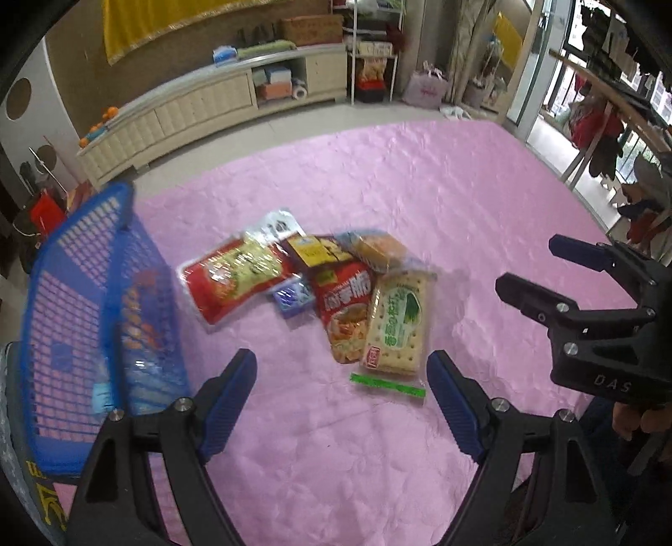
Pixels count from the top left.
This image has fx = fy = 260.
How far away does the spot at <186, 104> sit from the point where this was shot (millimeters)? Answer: Maybe 949 mm.
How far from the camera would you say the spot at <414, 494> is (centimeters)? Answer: Estimated at 16.3 cm.
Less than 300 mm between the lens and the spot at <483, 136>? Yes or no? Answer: No.
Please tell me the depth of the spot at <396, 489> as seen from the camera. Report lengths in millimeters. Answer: Somewhere near 167 mm.
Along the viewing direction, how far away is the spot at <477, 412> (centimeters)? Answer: Looks like 6.8 cm.
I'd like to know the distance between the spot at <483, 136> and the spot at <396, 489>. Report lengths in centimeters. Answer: They're about 63.8 cm apart.
